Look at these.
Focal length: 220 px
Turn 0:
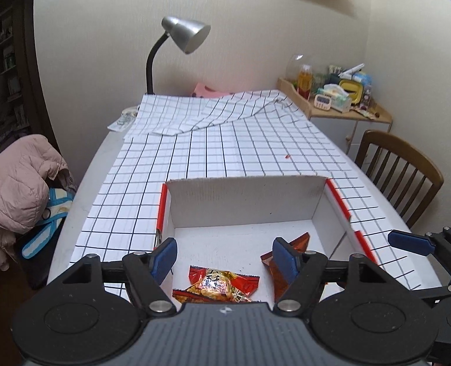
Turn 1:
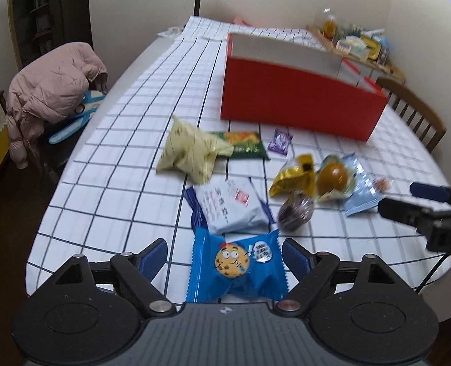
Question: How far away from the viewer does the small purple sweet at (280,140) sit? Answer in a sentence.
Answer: The depth is 30.4 cm.

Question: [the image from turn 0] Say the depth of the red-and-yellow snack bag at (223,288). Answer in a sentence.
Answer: I'd say 23.9 cm.

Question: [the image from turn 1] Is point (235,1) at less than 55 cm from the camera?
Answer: no

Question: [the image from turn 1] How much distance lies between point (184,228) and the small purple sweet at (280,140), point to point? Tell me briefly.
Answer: Somewhere around 18.4 cm.

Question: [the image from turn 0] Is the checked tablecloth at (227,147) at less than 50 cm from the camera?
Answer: no

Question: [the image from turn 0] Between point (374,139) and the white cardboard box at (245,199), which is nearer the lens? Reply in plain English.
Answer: The white cardboard box at (245,199), by the look of it.

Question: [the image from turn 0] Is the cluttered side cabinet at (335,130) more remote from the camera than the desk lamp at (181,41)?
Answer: yes

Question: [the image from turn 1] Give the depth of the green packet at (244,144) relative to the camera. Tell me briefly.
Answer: About 28.6 cm from the camera.

